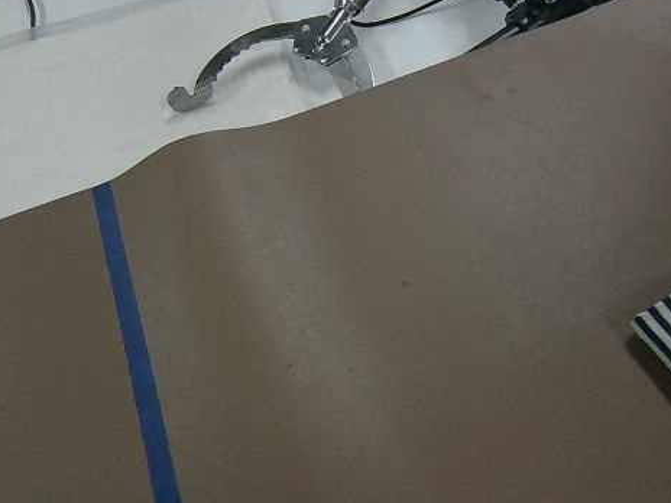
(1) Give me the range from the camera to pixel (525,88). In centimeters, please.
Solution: 34.7 cm
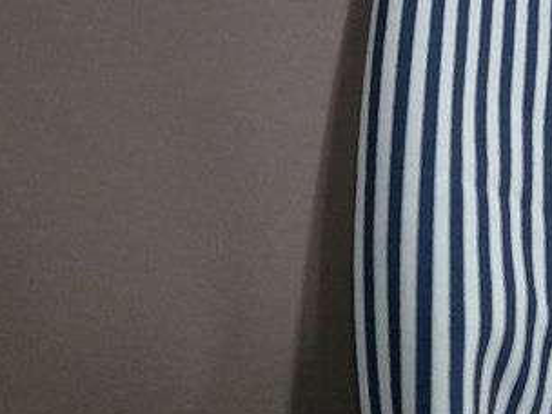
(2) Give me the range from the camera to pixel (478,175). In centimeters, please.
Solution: 17.5 cm
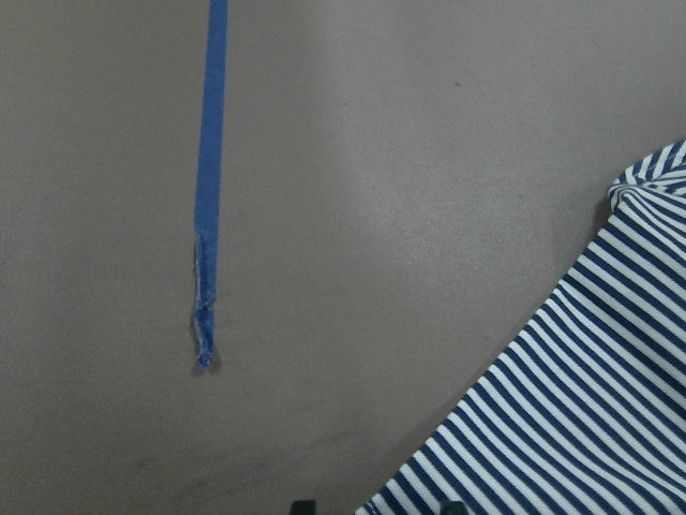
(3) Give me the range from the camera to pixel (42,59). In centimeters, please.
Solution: 24.5 cm
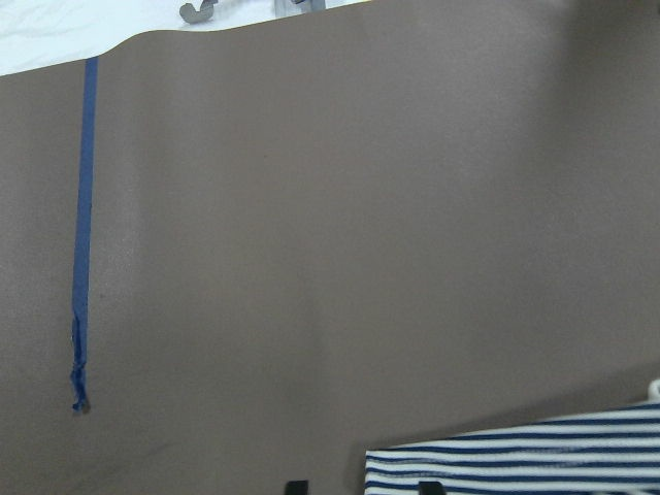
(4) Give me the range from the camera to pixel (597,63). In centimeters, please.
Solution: 31.3 cm
